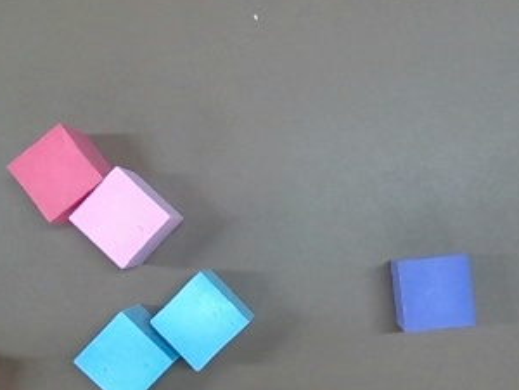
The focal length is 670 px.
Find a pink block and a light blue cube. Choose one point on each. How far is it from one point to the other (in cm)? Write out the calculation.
Pink block: pixel (123, 217), depth ≈ 55.5 cm
Light blue cube: pixel (127, 357), depth ≈ 55.8 cm
Difference across the image ≈ 11.7 cm
Depth difference = 55.8 - 55.5 = 0.3 cm
Total distance = √(difference across the image² + depth difference²) = √(11.7² + 0.3²) = 11.7 cm
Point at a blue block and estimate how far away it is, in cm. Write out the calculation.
Pixel: (203, 314)
Edges: (173, 347), (231, 289)
Apparent size = √((231 - 173)² + (347 - 289)²) = 82 px
Physical size ≈ 6.7 cm
Depth = focal length · physical size / apparent size = 670 · 6.7 / 82 = 54.7 cm
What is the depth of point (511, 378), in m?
0.616
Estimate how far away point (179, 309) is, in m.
0.557
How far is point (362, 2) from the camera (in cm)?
60.8
